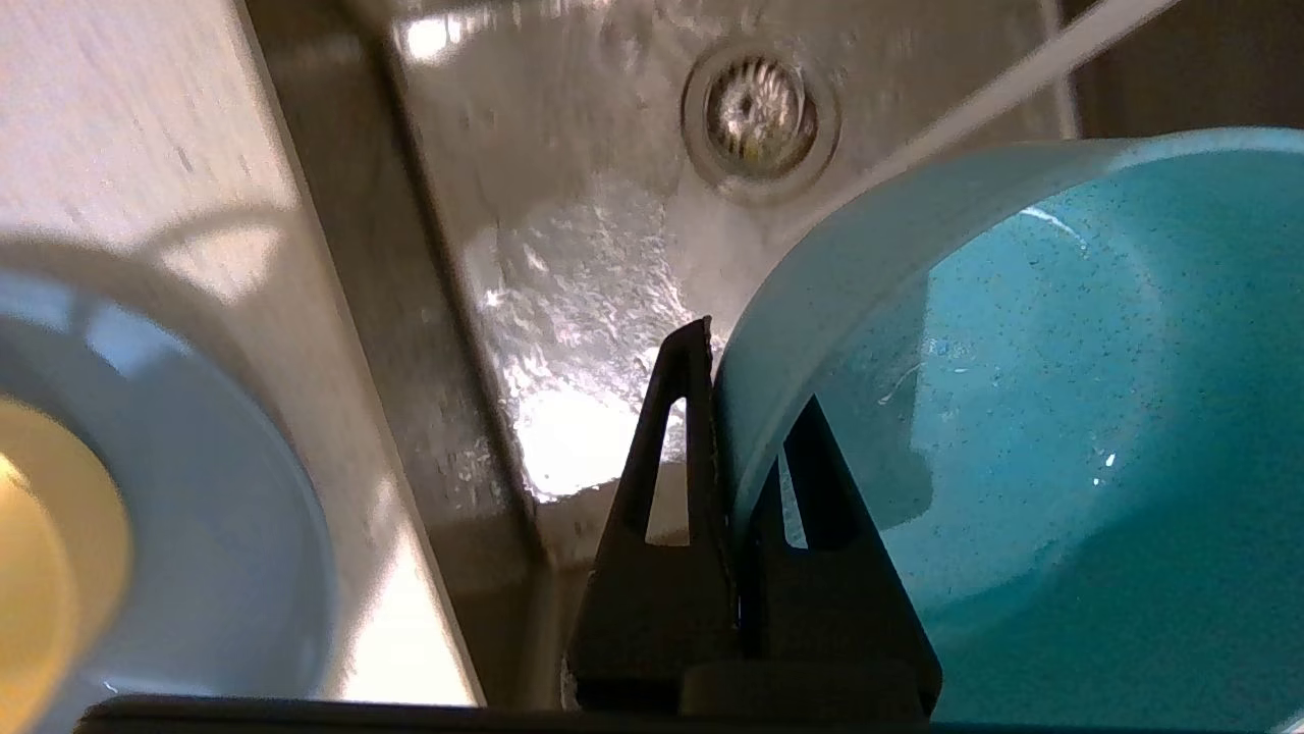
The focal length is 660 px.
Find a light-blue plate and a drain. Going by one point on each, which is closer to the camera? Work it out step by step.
Light-blue plate: at (219, 630), depth ~ 22.2 cm
Drain: at (758, 98), depth ~ 46.4 cm
Comparison: 22.2 < 46.4
Closer: light-blue plate
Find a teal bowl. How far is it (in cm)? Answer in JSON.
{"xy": [1030, 317], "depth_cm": 13.5}
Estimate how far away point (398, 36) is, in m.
0.419
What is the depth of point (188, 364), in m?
0.206
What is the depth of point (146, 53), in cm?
20.9
